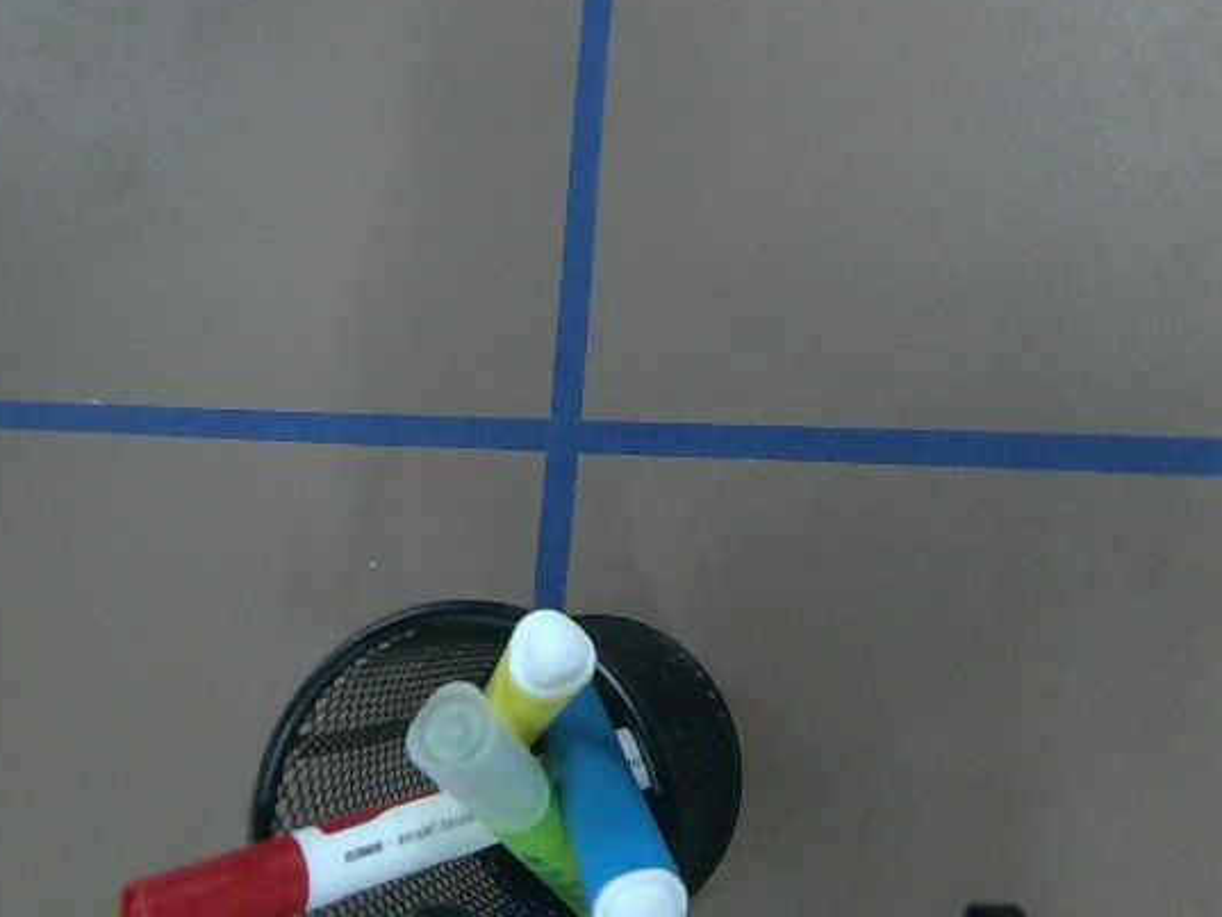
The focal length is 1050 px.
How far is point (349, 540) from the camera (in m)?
0.33
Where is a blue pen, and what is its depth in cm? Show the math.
Pixel: (629, 870)
Opposite edges: (568, 831), (643, 798)
Size in the image = sqrt((643 - 568)**2 + (831 - 798)**2) = 82 px
Physical size ~ 1.5 cm
Depth = focal length * physical size / size in the image = 1050 * 1.5 / 82 = 19.2 cm
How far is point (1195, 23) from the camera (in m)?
0.29
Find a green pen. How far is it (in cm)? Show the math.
Pixel: (463, 745)
Opposite edges: (486, 827), (542, 771)
Size in the image = sqrt((542 - 486)**2 + (827 - 771)**2) = 79 px
Physical size ~ 1.4 cm
Depth = focal length * physical size / size in the image = 1050 * 1.4 / 79 = 18.6 cm
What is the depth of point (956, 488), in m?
0.28
